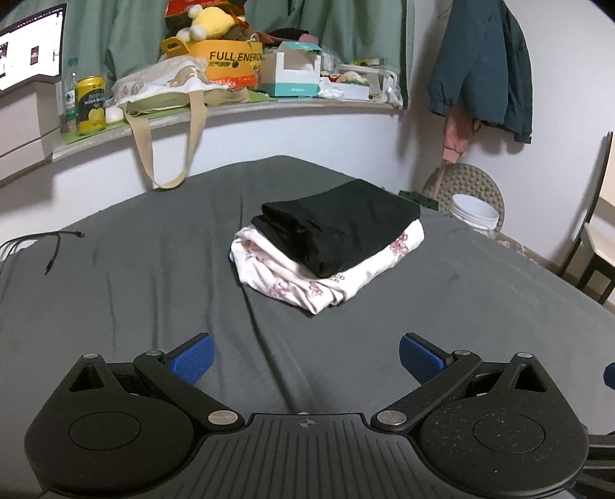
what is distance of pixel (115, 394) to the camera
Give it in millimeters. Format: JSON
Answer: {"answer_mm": 62}
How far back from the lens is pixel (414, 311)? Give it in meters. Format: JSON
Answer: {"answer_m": 0.311}
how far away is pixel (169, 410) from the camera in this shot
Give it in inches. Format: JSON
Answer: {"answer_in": 2.4}
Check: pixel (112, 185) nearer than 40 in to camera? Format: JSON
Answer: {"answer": true}
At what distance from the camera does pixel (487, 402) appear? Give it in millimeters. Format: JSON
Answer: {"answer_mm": 60}
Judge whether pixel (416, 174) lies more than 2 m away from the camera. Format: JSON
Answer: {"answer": false}
